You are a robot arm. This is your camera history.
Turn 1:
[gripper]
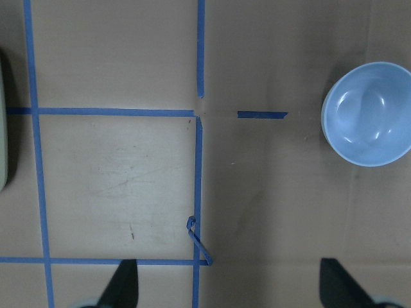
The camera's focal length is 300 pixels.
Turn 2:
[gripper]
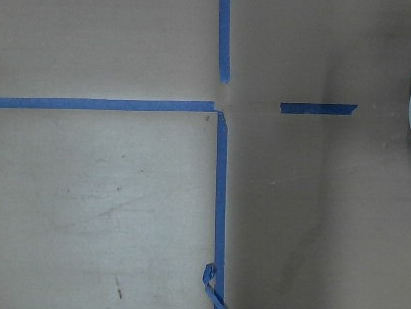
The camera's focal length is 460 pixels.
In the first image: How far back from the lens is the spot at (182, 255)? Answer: 48.0 cm
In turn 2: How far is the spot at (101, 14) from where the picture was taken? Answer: 43.3 cm
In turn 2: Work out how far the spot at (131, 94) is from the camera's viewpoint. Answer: 44.5 cm
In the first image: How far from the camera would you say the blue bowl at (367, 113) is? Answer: 43.6 cm
